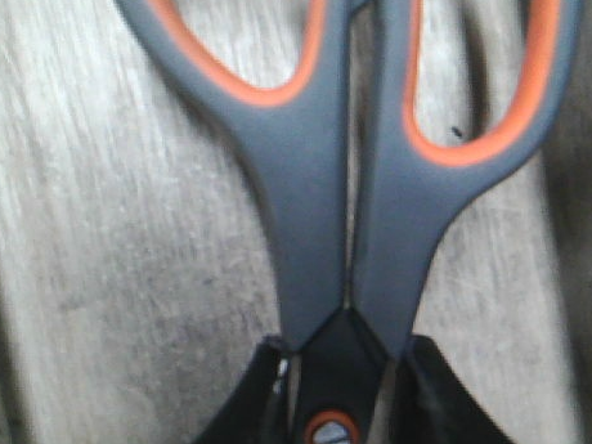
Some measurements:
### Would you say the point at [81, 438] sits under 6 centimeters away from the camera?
nope

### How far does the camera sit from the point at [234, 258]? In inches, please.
5.4 inches

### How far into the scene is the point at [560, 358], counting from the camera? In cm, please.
15.2 centimeters

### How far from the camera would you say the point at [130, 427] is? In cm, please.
13.3 centimeters

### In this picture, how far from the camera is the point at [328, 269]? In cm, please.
10.5 centimeters

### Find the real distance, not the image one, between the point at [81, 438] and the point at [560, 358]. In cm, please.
11.0 centimeters

